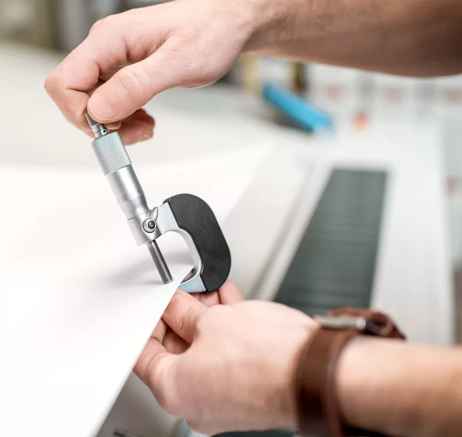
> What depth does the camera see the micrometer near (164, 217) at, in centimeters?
About 51.3 centimeters
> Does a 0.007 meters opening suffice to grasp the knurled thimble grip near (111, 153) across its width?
Nope
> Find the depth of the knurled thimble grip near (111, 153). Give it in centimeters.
About 50.2 centimeters
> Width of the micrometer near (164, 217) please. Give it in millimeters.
About 46 millimeters
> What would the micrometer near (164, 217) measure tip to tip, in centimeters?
About 13.6 centimeters
